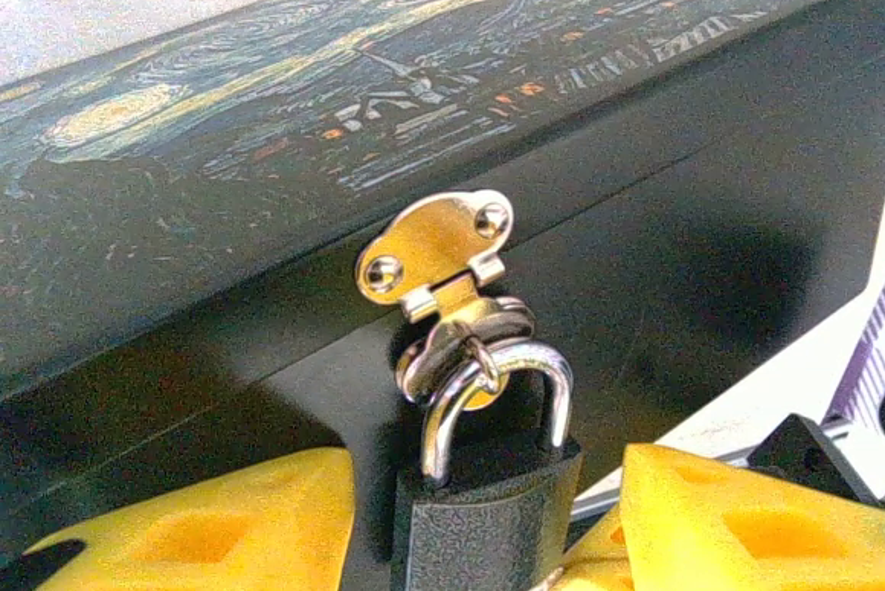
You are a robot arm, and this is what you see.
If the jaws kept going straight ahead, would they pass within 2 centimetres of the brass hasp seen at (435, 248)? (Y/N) N
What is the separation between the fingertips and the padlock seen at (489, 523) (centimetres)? 0.8
